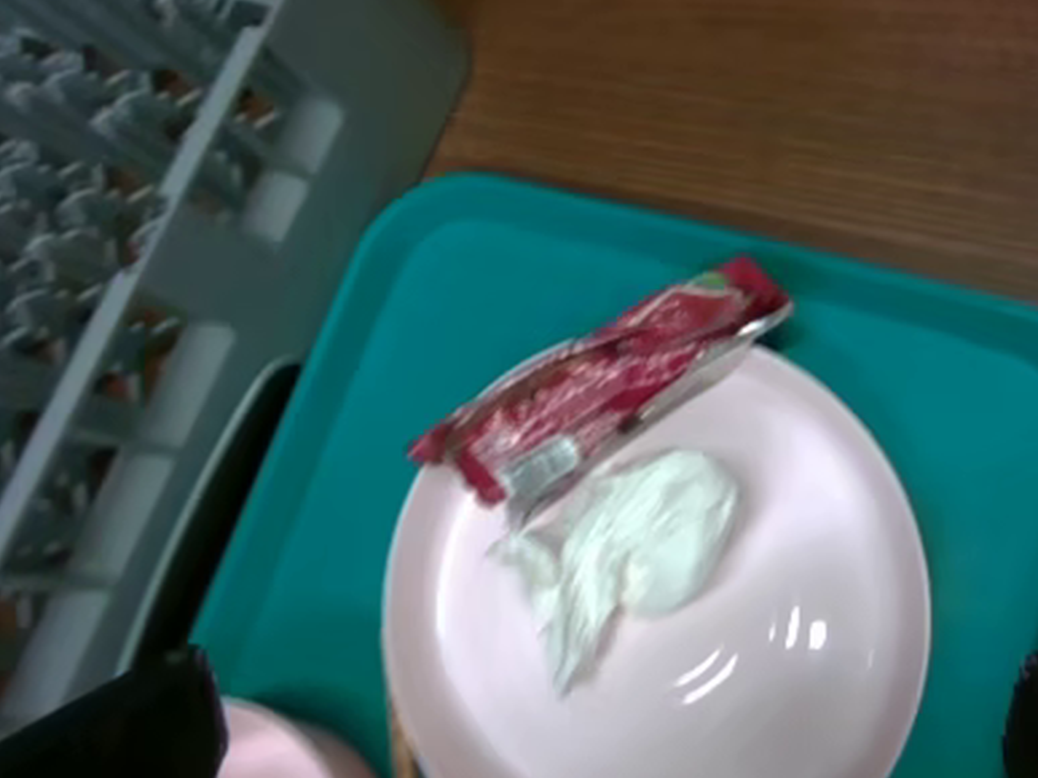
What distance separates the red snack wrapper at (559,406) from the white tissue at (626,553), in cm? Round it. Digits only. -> 6
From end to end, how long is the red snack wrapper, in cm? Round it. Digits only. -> 13
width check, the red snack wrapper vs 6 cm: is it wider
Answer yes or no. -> No
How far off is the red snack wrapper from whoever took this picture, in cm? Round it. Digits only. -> 31
